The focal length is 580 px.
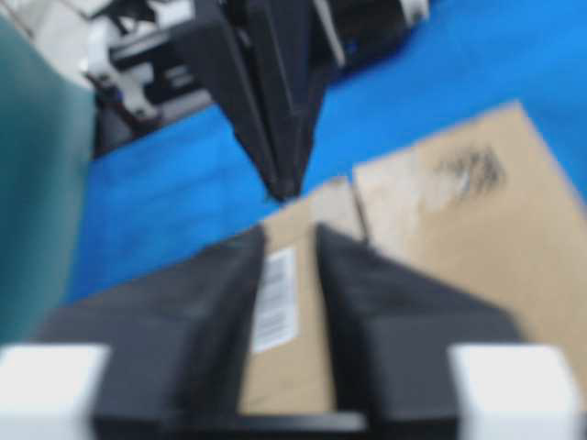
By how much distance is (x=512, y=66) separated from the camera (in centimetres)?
51.3

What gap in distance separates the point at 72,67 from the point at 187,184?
90.13 inches

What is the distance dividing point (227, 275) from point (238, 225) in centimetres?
45.3

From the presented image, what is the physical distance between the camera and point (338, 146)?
55.3 centimetres

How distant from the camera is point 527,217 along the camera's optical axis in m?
0.297

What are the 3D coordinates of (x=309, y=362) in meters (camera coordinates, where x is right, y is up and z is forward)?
(0.013, -0.075, 0.299)

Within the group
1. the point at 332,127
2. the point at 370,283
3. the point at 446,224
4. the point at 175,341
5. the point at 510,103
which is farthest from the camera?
the point at 332,127

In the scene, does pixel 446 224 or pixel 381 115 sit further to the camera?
pixel 381 115

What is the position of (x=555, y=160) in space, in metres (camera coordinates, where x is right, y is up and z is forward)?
(0.203, 0.041, 0.434)

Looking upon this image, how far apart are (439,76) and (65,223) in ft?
1.383

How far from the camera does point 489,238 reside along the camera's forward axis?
300mm

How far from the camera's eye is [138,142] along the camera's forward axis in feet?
2.394

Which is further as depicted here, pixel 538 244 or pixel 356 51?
pixel 356 51

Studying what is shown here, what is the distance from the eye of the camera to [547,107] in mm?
468

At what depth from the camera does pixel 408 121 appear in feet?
1.739

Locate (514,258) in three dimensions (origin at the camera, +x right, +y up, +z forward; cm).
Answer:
(11.4, -2.1, 28.7)

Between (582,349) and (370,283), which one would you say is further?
(582,349)

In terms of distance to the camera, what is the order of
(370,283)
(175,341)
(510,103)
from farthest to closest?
(510,103) > (370,283) > (175,341)

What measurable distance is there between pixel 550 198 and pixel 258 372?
0.176m

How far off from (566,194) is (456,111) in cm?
23.2

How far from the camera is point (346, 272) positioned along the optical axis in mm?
102

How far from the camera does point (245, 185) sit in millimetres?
583

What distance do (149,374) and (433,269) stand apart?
0.256 m
